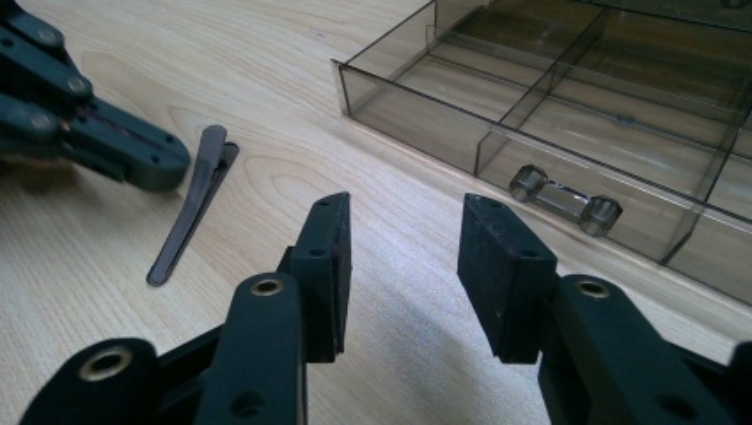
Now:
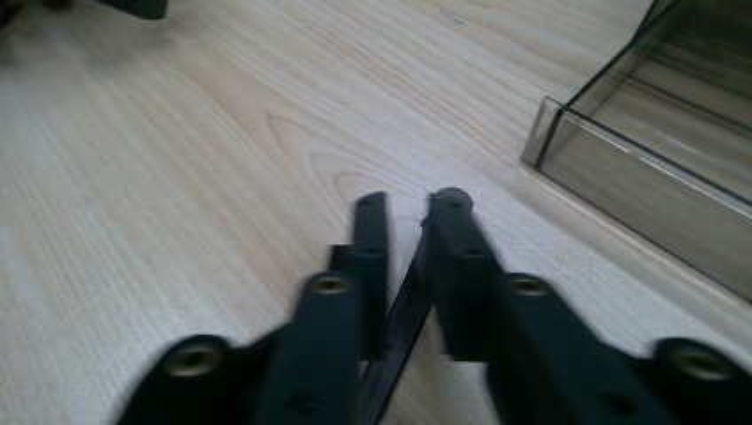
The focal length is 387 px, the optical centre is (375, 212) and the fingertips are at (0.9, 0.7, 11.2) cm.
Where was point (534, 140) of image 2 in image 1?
[340, 94]
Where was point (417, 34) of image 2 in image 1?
[289, 46]
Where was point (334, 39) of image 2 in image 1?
[227, 55]
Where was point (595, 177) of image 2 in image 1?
[391, 118]
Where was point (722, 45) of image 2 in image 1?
[498, 30]
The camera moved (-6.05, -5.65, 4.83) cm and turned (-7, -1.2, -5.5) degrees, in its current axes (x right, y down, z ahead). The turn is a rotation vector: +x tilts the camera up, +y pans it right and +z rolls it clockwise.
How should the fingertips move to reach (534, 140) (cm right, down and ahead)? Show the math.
Same point in image 1: (340, 94)
Lens distortion: small
With the camera's turn undone = (340, 94) rotated by (7, 1.2, 5.5) degrees = (361, 38)
Parallax in x = 361 - 534 = -173 px
Pixels from centre = 361 - 375 = -14 px
Depth = (focal length · move right - pixels from centre · move ahead) / parallax = (387 · (-6.05) - (-14) · 4.83) / (-173) = (-2341.35 - (-67.62)) / (-173) = -2273.73 / (-173) = 13.1 cm
Right of the camera = (x - centre x) · depth / focal length = (534 - 375) · 13.1 / 387 = 5.4 cm
Down from the camera = (y - centre y) · depth / focal length = (140 - 212) · 13.1 / 387 = -2.4 cm
Offset = (right, down, depth) - fingertips = (5.4, -2.4, 13.1) - (0.9, 0.7, 11.2) = (4.5, -3.1, 1.9) cm
Would the fingertips close on that exact spot? no
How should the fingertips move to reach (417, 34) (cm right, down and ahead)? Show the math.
Same point in image 1: (289, 46)
Lens distortion: small
With the camera's turn undone = (289, 46) rotated by (7, 1.2, 5.5) degrees = (312, -20)
Parallax in x = 312 - 417 = -105 px
Pixels from centre = 312 - 375 = -63 px
Depth = (focal length · move right - pixels from centre · move ahead) / parallax = (387 · (-6.05) - (-63) · 4.83) / (-105) = (-2341.35 - (-304.29)) / (-105) = -2037.06 / (-105) = 19.4 cm
Right of the camera = (x - centre x) · depth / focal length = (417 - 375) · 19.4 / 387 = 2.1 cm
Down from the camera = (y - centre y) · depth / focal length = (34 - 212) · 19.4 / 387 = -8.9 cm
Offset = (right, down, depth) - fingertips = (2.1, -8.9, 19.4) - (0.9, 0.7, 11.2) = (1.2, -9.6, 8.2) cm
Would the fingertips close on that exact spot? no
